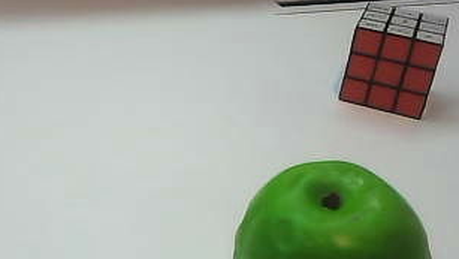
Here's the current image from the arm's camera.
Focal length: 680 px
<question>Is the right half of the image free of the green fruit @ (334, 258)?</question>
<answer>No</answer>
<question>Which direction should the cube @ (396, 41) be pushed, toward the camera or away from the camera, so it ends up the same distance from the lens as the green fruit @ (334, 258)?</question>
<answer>Toward the camera</answer>
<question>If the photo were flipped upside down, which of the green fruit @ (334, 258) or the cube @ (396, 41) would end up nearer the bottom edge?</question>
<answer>The cube</answer>
